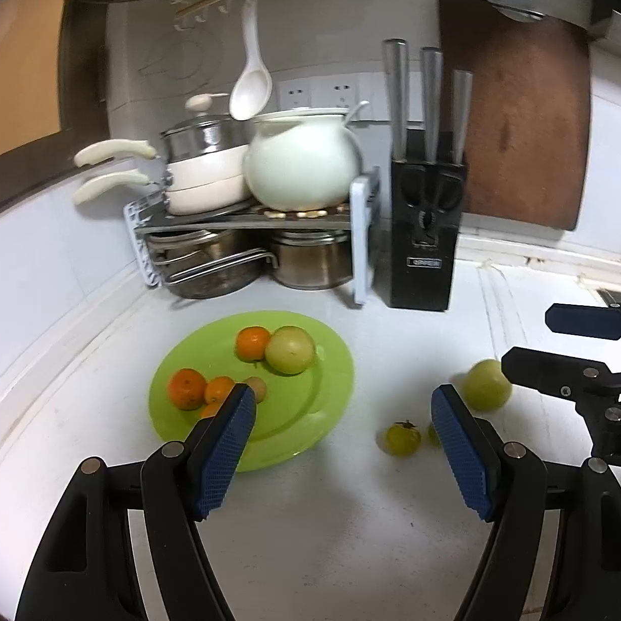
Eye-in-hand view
If the large yellow-green fruit seen at x=485, y=388 were pushed a little toward the right edge of the frame, would it get farther from the centre?
A: yes
B: no
A
Which side of the image is free of the large yellow-green fruit seen at x=485, y=388, left or right?
A: left
B: right
A
